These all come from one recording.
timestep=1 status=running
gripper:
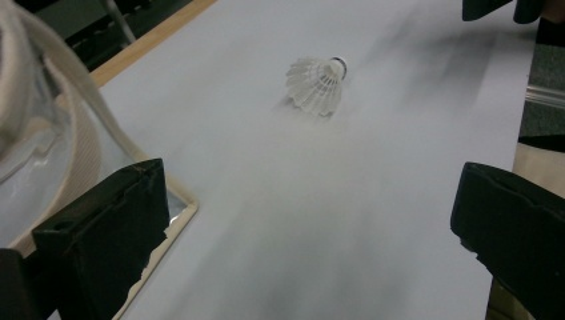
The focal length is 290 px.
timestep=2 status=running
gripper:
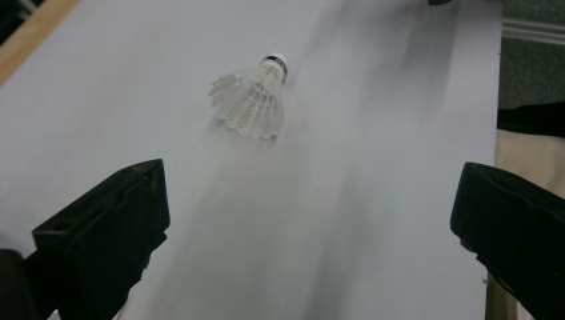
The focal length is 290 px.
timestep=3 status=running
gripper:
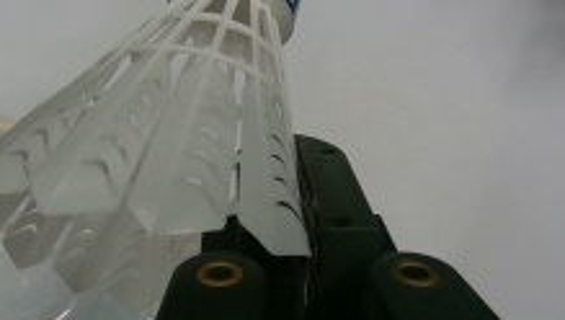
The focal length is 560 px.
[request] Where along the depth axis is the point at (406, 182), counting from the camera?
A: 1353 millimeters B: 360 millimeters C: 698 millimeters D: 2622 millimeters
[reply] B: 360 millimeters
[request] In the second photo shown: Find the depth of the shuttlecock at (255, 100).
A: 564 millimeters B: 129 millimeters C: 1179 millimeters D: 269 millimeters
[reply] D: 269 millimeters
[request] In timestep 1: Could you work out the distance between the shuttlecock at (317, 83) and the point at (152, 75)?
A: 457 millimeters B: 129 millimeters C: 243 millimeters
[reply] C: 243 millimeters
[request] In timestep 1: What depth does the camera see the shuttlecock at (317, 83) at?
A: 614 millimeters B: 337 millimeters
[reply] B: 337 millimeters
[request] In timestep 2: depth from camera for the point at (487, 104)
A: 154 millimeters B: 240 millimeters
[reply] B: 240 millimeters
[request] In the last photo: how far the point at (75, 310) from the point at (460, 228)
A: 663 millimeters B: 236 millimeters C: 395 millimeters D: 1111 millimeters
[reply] B: 236 millimeters
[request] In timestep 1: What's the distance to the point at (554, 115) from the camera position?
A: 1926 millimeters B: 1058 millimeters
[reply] B: 1058 millimeters
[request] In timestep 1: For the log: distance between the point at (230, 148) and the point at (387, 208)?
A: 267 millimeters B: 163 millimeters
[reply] B: 163 millimeters
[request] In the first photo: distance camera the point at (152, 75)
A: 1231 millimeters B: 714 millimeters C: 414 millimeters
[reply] C: 414 millimeters
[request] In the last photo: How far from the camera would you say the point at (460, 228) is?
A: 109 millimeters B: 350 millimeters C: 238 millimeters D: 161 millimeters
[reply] B: 350 millimeters
